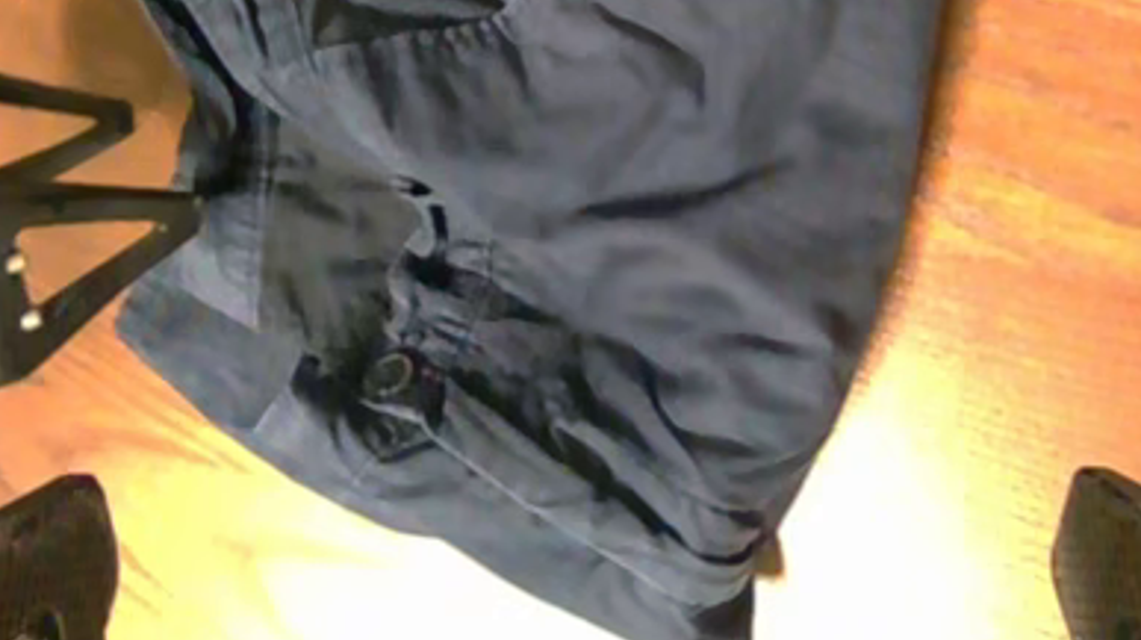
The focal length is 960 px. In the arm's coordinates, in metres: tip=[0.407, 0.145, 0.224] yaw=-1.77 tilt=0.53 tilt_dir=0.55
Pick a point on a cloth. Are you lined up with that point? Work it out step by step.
Cloth: at (549, 13)
Where the gripper would land: (829, 291)
Offset right in the image ≈ -0.079 m
Offset up in the image ≈ 0.079 m
Image right, in the arm's axes = (cos(yaw), sin(yaw)) = (cos(-1.77), sin(-1.77)) = (-0.198, -0.980)
Image up, in the arm's axes = (-sin(yaw), cos(yaw)) = (0.980, -0.198)
Move = offset right * image right + offset up * image up = -0.079 * (-0.198, -0.980) + 0.079 * (0.980, -0.198) = (0.093, 0.062) m
New position = tip + move = (0.407, 0.145) + (0.093, 0.062) = (0.500, 0.207) m
Distance to move = sqrt(0.093^2 + 0.062^2) = 0.112 m
Lined up (within 0.02 m)? 0.112 >= 0.02, so no
